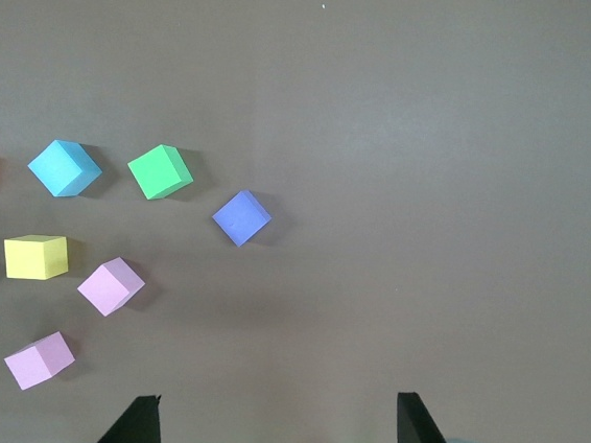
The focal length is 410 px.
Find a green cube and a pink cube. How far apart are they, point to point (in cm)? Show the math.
Green cube: pixel (160, 171), depth: about 59.2 cm
Pink cube: pixel (42, 359), depth: about 64.8 cm
Gap in the image plane: about 36.1 cm
Depth gap = 64.8 - 59.2 = 5.6 cm
Distance = sqrt(gap in the image plane^2 + depth gap^2) = sqrt(36.1^2 + 5.6^2) = 36.5 cm
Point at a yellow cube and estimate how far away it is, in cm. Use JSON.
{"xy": [34, 256], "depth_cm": 61.8}
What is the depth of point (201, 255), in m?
0.676
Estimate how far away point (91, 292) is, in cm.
63.5
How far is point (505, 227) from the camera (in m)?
0.642
